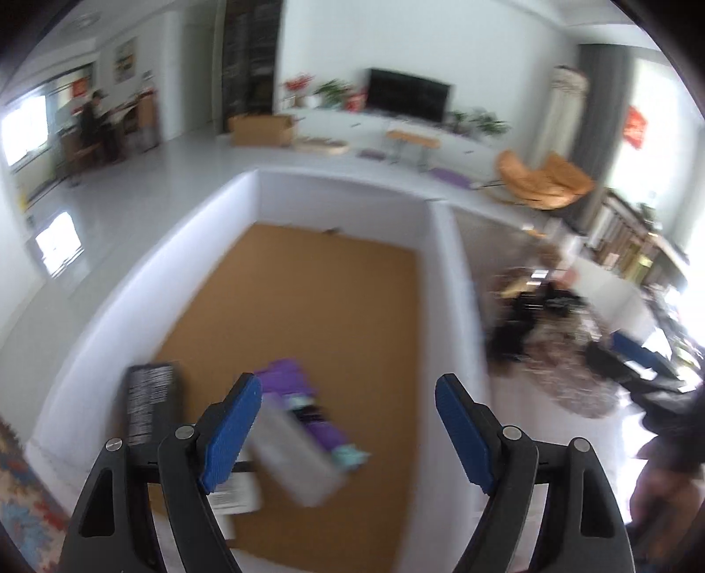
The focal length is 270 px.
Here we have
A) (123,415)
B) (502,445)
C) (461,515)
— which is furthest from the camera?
(123,415)

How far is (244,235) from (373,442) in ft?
1.181

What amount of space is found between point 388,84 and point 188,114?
9.756 feet

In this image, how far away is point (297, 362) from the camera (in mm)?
274

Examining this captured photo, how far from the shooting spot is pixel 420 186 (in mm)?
2090

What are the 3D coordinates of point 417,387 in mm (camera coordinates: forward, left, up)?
(266, -75, -84)

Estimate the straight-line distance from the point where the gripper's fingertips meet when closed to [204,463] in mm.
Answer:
83

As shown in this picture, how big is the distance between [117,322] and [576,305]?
572 millimetres

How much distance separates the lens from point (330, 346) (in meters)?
0.292

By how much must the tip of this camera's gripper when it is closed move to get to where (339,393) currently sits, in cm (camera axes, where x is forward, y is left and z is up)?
(12.5, 0.6, -5.0)

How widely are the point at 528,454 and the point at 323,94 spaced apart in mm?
3522

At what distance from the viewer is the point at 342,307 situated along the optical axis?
33.2cm

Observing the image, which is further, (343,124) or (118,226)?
(343,124)

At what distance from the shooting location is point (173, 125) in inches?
108.00

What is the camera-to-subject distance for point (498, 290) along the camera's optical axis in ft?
1.305

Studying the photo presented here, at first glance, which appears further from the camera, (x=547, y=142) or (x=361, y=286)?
(x=547, y=142)

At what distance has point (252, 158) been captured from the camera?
7.490 ft

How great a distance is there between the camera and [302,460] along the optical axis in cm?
17.8

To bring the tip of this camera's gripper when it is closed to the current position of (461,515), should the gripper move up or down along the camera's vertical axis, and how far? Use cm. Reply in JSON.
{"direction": "down", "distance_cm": 8.1}

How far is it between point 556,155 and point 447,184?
1337 mm

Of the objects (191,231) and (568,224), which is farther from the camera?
(568,224)

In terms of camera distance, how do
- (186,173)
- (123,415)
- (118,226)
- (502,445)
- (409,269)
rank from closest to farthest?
(502,445)
(123,415)
(409,269)
(118,226)
(186,173)

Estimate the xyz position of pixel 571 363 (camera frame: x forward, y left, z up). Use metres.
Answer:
(0.305, -0.349, -0.089)

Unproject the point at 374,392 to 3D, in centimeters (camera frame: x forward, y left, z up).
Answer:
(25.9, -2.9, -8.6)

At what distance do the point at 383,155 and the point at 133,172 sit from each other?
2919mm

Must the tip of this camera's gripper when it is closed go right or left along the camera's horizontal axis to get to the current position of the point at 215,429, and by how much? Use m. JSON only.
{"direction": "left", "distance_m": 0.039}

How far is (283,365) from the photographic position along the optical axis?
24.7 centimetres
